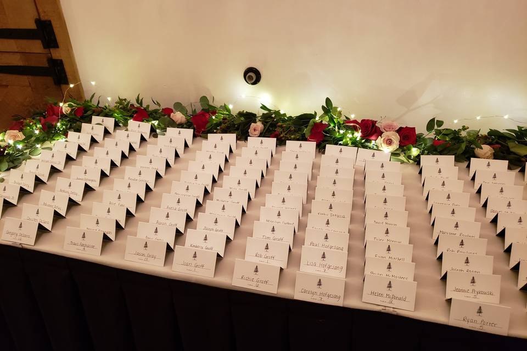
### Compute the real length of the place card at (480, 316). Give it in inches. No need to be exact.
3

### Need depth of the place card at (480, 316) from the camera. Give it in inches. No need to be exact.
28

